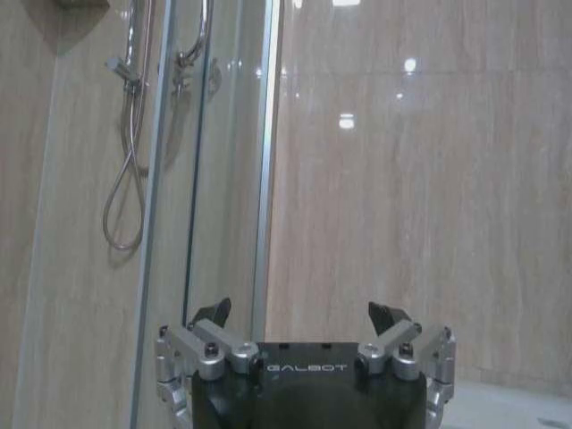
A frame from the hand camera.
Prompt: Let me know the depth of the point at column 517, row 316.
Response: 66.1 centimetres

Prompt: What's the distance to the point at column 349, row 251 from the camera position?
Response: 74.6 centimetres

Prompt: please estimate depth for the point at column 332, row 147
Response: 78.3 centimetres

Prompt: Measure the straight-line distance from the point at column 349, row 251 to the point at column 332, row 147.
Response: 21.6 centimetres

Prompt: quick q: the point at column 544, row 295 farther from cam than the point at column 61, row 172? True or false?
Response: false

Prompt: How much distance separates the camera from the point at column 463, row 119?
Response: 72.6 centimetres

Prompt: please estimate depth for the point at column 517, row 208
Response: 68.3 centimetres

